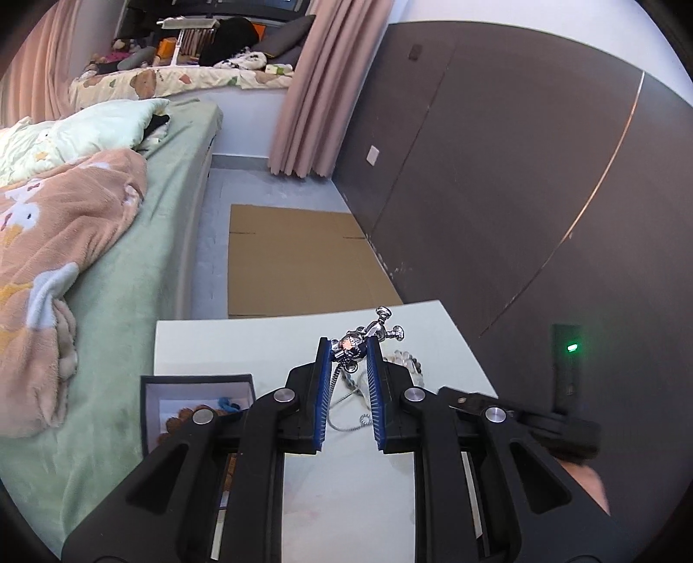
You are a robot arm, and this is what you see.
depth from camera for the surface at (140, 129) 18.8 in
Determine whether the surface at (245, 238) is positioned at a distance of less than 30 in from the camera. no
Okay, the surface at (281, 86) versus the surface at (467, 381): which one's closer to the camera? the surface at (467, 381)
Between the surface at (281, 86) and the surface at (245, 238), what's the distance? 37.7 in
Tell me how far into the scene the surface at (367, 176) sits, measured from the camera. 54.0 in
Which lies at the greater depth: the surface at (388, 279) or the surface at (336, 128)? the surface at (336, 128)
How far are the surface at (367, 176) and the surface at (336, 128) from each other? 15.8 in
